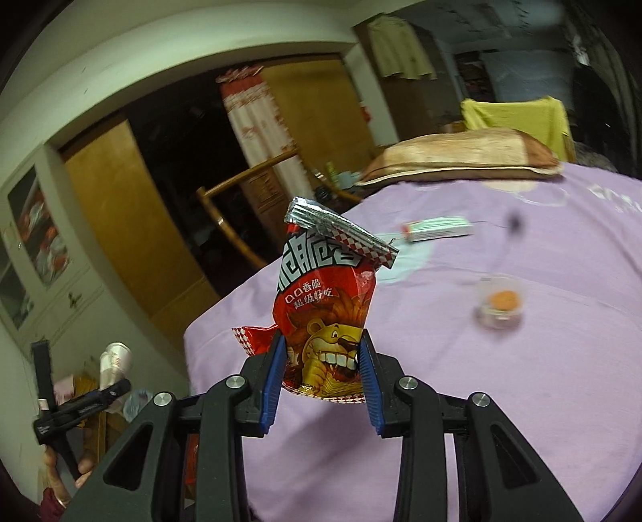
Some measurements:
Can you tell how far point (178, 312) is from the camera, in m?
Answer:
1.543
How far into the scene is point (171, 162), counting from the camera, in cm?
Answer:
218.6
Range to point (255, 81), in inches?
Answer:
57.2
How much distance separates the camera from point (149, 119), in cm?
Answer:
166.1
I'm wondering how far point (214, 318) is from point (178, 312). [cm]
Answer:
143.1
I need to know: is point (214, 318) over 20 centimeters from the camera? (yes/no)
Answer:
yes
